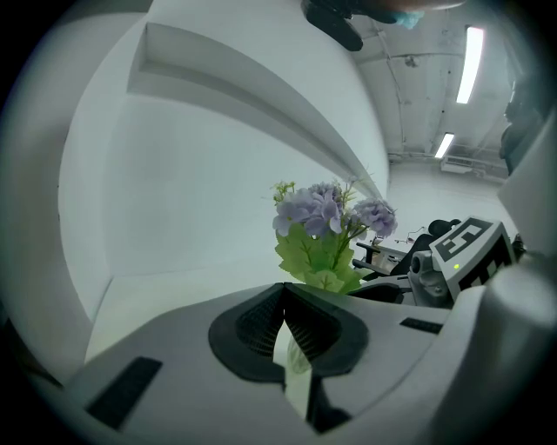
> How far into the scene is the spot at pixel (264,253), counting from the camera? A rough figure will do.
roughly 695 mm
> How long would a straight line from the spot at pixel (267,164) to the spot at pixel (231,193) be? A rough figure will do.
roughly 236 mm
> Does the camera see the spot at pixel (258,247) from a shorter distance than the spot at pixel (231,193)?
no
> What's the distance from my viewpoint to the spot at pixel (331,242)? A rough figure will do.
roughly 141 mm
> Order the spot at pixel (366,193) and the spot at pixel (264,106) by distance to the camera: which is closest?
the spot at pixel (264,106)
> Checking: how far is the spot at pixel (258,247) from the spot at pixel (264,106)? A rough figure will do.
roughly 724 mm
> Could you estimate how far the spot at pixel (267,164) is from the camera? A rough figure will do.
roughly 619 mm
